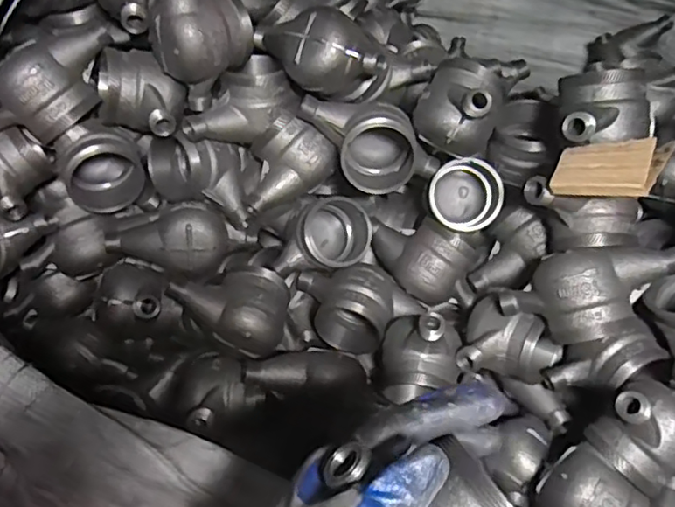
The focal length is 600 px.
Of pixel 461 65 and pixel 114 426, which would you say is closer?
pixel 114 426

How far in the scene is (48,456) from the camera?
15.52 inches

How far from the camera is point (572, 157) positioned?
1.723ft

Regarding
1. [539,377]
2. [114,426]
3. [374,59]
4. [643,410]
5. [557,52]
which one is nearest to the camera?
[114,426]

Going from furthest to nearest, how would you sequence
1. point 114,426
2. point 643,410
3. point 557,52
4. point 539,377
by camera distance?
point 557,52
point 539,377
point 643,410
point 114,426

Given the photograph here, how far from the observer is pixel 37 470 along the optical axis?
0.392m

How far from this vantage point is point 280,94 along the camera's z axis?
2.087 feet

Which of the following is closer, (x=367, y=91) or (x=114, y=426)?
(x=114, y=426)

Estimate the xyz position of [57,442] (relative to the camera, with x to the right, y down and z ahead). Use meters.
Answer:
(-0.184, 0.125, 0.396)

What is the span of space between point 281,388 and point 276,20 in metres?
0.392

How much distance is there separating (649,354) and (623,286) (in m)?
0.084

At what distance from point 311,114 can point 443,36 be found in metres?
0.664

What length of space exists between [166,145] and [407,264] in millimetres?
302

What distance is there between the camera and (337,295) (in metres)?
0.647

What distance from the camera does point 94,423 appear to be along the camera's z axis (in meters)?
0.405

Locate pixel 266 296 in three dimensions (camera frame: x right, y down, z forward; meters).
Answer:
(-0.074, 0.045, 0.624)

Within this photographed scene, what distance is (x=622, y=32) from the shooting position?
102.9 centimetres

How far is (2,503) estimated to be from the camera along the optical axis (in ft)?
1.559

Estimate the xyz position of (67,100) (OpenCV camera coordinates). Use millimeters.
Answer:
(-264, -150, 590)

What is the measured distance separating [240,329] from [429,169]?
10.41 inches

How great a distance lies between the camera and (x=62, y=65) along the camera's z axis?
59.6 cm

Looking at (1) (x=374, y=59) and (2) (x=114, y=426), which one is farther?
(1) (x=374, y=59)

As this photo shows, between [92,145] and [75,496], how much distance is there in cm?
36.8
